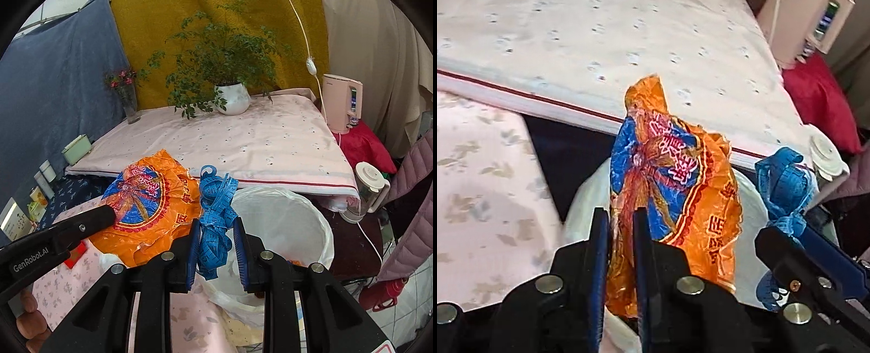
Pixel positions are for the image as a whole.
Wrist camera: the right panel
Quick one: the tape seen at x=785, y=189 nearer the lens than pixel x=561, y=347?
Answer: No
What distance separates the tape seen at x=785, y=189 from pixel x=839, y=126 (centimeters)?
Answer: Around 77.3 cm
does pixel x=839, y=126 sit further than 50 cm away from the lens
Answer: Yes
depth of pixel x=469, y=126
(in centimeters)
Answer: Around 35.1 cm
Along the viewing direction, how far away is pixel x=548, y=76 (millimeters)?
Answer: Around 387 mm
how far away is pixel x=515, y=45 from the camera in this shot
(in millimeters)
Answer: Around 400 mm
